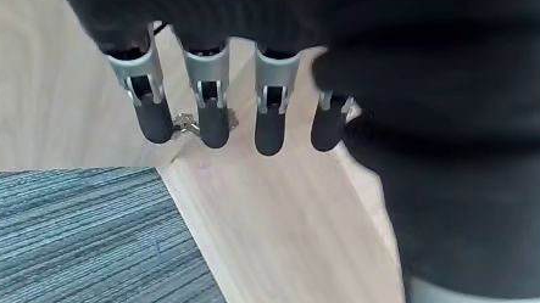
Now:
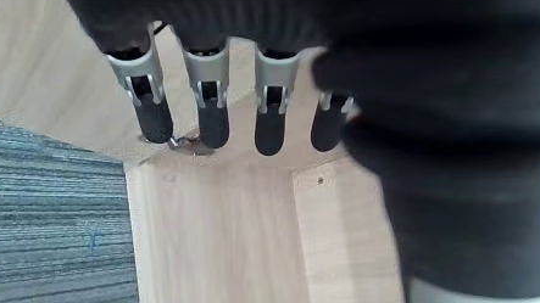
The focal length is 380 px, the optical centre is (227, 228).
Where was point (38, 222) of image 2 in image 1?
[105, 249]
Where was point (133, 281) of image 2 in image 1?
[207, 272]
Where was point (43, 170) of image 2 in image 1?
[89, 201]
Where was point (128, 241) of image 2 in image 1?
[188, 237]
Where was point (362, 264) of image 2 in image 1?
hidden
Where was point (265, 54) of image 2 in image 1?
on the gripper
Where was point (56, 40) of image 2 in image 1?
[60, 77]
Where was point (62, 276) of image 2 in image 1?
[145, 290]
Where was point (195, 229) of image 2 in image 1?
[245, 202]
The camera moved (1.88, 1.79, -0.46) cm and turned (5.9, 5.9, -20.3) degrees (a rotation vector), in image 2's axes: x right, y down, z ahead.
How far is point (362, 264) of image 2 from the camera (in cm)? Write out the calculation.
In image 1: hidden, so can't triangulate
Estimated depth: about 58.9 cm
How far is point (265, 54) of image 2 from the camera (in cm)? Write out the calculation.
In image 1: it moves with the camera, so can't triangulate
Estimated depth: about 14.2 cm
